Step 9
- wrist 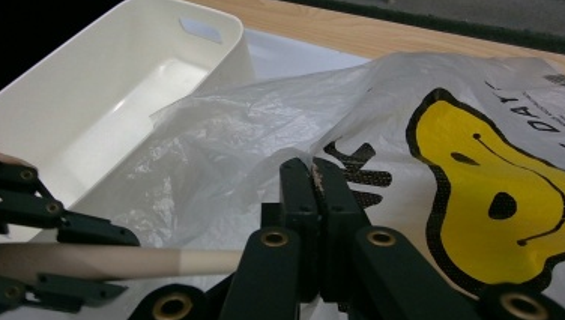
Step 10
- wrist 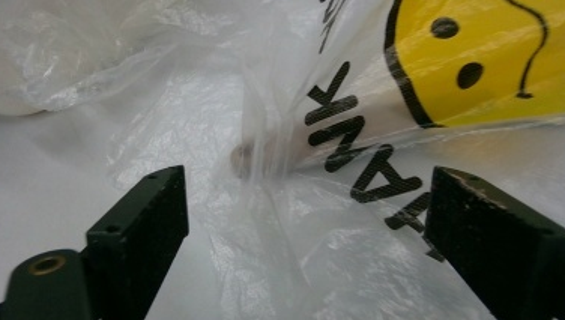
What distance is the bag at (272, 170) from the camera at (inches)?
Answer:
~6.3 inches
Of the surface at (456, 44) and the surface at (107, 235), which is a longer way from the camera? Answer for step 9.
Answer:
the surface at (456, 44)
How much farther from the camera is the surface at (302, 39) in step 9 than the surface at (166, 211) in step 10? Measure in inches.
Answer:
14.1 inches
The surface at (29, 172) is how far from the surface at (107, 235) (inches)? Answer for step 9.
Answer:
~2.1 inches
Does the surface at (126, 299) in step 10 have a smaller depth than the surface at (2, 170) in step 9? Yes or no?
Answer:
yes
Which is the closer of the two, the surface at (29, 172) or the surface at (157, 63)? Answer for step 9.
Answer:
the surface at (29, 172)
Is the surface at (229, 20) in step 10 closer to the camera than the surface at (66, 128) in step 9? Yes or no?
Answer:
yes
